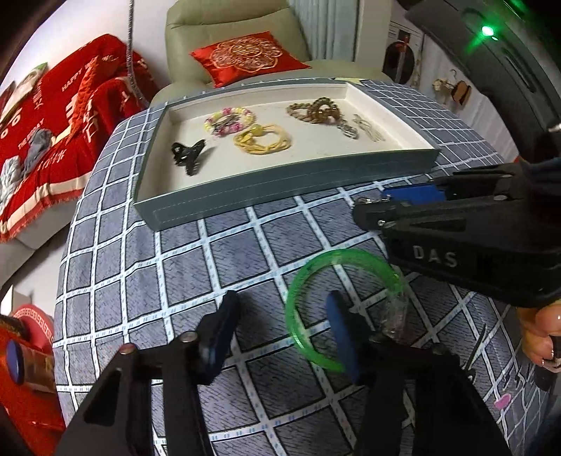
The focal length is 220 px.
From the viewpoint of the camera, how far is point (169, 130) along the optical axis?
0.768 feet

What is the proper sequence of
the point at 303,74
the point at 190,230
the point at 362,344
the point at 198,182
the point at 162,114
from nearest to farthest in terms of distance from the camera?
the point at 362,344
the point at 190,230
the point at 198,182
the point at 162,114
the point at 303,74

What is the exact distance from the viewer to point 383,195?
162 mm

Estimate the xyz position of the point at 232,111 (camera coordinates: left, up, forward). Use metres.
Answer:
(0.068, 0.176, 0.252)

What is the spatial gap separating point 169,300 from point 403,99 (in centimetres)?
53.6

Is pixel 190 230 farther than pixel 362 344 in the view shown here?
Yes

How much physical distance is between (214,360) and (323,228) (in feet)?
0.38

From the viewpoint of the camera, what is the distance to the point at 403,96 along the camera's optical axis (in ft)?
1.19

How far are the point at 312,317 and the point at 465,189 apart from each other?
13.2 centimetres

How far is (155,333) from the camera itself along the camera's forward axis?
113 millimetres

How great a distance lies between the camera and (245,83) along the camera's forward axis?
626 mm

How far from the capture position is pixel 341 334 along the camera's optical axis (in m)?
0.08

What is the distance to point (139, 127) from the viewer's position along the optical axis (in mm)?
271

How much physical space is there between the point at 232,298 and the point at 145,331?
2.77 inches

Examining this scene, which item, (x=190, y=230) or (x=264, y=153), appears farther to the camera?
(x=264, y=153)

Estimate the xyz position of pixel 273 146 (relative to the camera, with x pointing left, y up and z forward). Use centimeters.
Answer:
(0.9, 9.1, 19.7)

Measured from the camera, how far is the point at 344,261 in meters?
0.14
